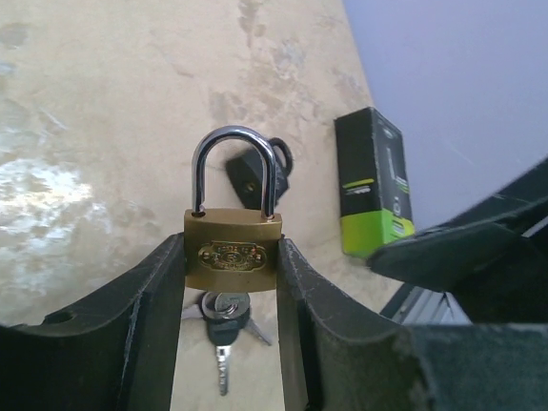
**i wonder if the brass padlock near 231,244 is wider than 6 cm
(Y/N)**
N

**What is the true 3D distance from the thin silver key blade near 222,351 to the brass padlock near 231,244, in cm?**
17.5

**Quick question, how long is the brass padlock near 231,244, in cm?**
6.4

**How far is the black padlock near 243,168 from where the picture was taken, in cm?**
31.4

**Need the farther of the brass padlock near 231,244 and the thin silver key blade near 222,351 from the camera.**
thin silver key blade

